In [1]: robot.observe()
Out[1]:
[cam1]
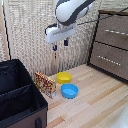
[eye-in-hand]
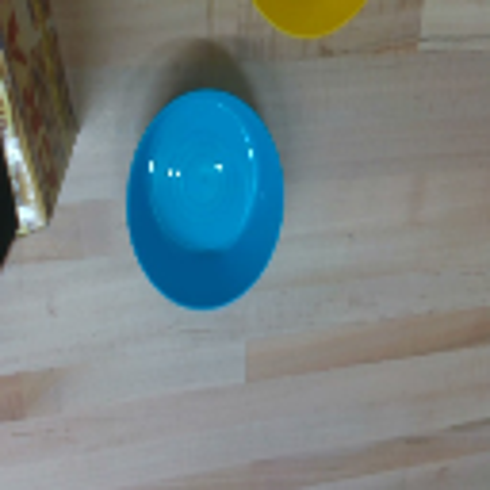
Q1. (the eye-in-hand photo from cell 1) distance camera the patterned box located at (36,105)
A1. Approx. 10.9 inches.

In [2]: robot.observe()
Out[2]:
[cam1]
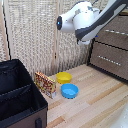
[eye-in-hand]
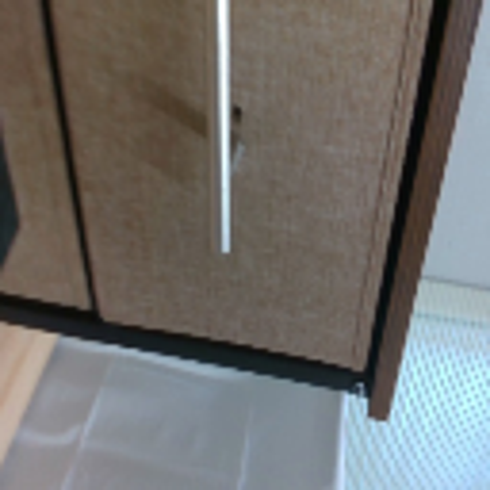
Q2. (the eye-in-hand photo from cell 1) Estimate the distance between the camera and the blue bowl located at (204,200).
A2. Approx. 16.0 inches.

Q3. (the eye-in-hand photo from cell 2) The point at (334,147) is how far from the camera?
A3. Approx. 12.7 inches.

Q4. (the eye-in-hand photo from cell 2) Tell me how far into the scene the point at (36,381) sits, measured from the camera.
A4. Approx. 33.4 inches.

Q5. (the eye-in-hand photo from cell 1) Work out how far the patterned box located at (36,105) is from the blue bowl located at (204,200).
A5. Approx. 6.3 inches.

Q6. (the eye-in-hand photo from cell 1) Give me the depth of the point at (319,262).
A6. Approx. 17.7 inches.

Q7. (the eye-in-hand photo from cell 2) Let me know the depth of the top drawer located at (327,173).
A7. Approx. 13.1 inches.

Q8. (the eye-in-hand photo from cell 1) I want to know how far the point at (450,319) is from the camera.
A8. Approx. 19.7 inches.

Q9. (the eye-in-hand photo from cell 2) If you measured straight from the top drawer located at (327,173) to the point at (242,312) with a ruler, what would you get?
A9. Approx. 4.7 inches.

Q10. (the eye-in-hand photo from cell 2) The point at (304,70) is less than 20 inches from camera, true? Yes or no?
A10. Yes.

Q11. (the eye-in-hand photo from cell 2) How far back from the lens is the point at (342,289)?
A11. Approx. 14.6 inches.

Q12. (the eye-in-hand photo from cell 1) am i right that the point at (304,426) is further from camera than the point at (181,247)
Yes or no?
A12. Yes.

